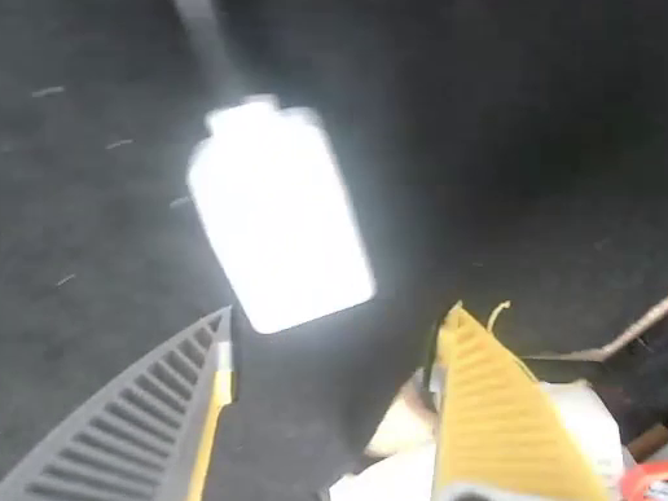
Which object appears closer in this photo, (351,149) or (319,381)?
(351,149)

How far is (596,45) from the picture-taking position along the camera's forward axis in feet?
0.462

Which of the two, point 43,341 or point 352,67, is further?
point 43,341

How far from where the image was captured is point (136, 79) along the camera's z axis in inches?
5.24

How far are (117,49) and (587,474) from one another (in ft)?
0.398

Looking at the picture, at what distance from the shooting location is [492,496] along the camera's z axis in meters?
0.077

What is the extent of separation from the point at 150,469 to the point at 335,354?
10.0 centimetres

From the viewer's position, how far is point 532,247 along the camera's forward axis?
169mm

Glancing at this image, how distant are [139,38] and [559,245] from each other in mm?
123

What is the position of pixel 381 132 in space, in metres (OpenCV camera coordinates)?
(0.012, -0.029, 0.147)

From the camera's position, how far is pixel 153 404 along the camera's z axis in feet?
0.312

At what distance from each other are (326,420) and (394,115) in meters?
0.103

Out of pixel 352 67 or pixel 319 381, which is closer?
pixel 352 67

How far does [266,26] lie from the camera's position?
131 millimetres

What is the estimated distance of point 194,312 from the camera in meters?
0.167

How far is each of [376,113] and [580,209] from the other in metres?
0.063

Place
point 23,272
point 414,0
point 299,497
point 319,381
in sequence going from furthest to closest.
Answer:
1. point 299,497
2. point 319,381
3. point 23,272
4. point 414,0

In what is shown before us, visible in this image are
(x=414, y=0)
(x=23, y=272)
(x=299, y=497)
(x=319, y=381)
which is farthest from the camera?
(x=299, y=497)

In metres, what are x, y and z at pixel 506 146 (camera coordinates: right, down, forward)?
(0.043, -0.026, 0.152)

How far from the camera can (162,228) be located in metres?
0.153

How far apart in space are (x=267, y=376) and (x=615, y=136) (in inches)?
4.61

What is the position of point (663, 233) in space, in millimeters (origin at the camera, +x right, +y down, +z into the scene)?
(91, -5, 170)

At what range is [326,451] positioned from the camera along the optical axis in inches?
7.98
